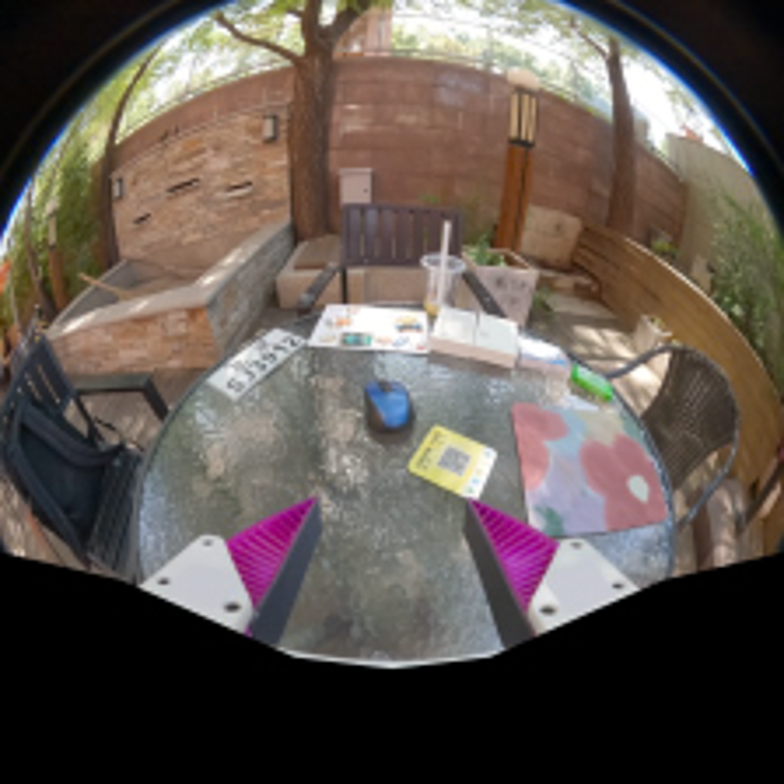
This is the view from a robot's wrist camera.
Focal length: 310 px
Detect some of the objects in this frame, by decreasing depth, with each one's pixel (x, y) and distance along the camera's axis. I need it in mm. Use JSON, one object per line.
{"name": "stone planter", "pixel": [512, 288], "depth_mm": 1665}
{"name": "outdoor chair", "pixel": [372, 232], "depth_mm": 1084}
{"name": "clear plastic cup", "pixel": [439, 292], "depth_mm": 573}
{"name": "white box", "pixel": [453, 330], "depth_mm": 518}
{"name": "white box", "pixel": [495, 341], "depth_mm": 505}
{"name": "white license plate", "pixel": [260, 358], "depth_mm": 479}
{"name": "green plastic object", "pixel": [579, 376], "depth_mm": 462}
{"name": "blue computer mouse", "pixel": [390, 407], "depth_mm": 374}
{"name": "yellow QR code card", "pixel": [453, 460], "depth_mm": 356}
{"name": "floral placemat", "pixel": [582, 470], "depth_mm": 340}

